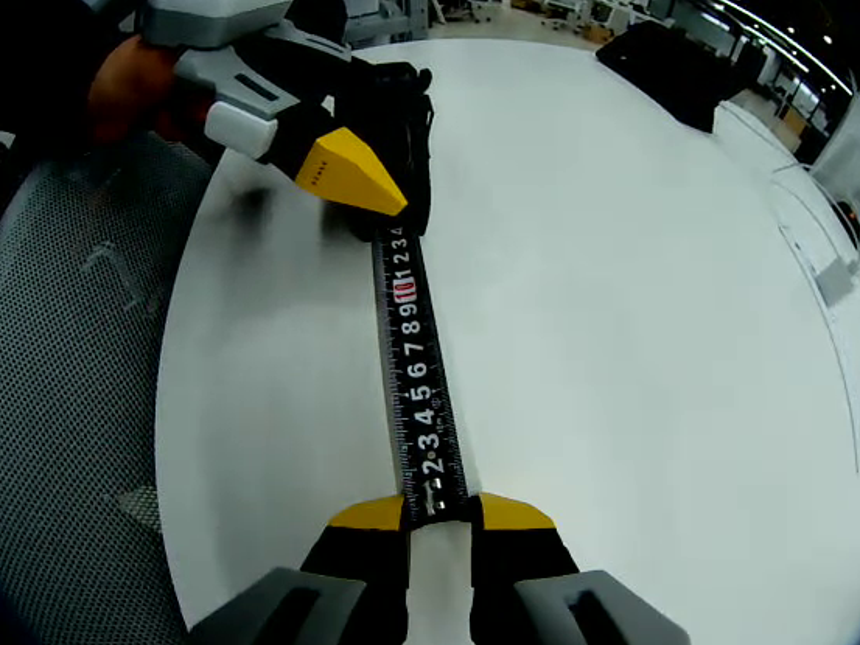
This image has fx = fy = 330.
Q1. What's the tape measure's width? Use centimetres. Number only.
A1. 2.3

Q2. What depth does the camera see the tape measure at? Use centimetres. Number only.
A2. 11.6

